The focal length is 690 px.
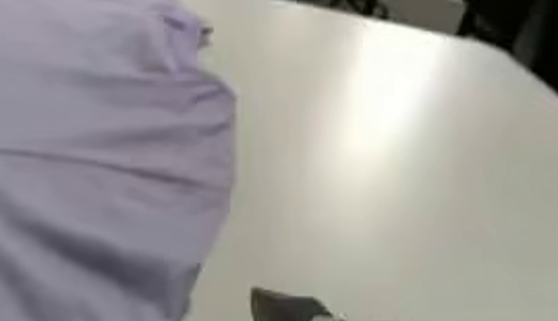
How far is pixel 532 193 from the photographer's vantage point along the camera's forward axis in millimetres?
608

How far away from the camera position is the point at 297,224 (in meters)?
0.46

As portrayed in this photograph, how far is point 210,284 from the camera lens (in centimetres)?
37.4

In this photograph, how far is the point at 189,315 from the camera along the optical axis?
0.35 m

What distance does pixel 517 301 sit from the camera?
0.46 meters

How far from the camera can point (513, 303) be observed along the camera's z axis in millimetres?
454

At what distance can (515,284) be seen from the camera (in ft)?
1.56
